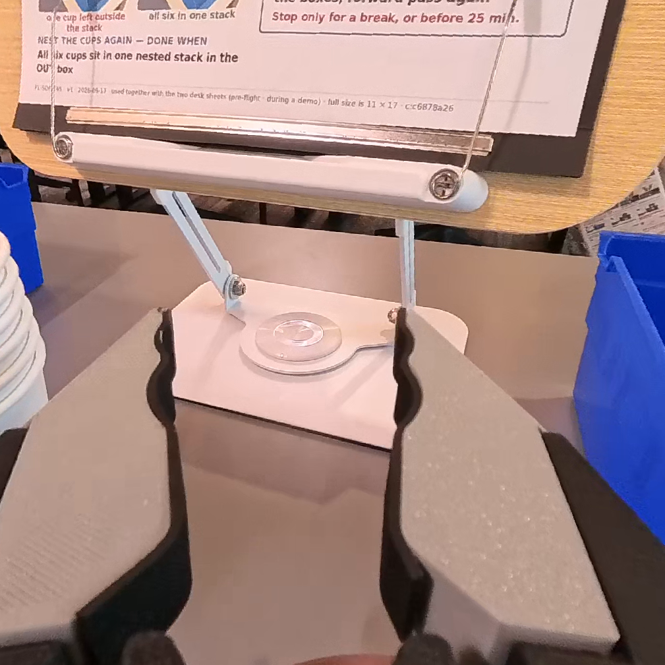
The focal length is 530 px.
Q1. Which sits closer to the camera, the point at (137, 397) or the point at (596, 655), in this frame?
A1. the point at (596, 655)

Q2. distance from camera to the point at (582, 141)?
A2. roughly 0.217 meters

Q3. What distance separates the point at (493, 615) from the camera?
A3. roughly 0.063 meters

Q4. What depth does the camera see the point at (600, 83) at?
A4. roughly 0.215 meters

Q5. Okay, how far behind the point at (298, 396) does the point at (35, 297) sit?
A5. roughly 0.107 meters

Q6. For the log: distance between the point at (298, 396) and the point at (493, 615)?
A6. roughly 0.273 meters

